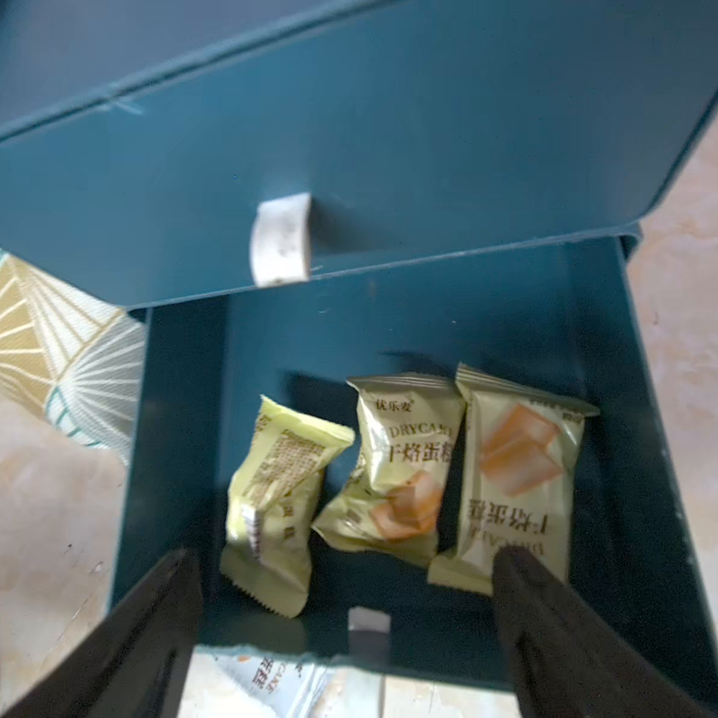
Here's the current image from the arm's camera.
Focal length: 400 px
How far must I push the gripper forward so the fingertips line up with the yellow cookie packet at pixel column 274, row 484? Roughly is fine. 3 in
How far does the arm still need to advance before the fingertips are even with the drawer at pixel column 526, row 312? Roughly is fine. 4 in
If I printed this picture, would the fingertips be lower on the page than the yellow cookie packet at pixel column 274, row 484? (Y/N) Y
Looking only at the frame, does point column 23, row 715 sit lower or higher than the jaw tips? lower
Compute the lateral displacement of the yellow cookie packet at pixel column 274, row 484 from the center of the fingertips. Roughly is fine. left: 1 in
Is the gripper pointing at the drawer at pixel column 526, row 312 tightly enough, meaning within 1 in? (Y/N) N
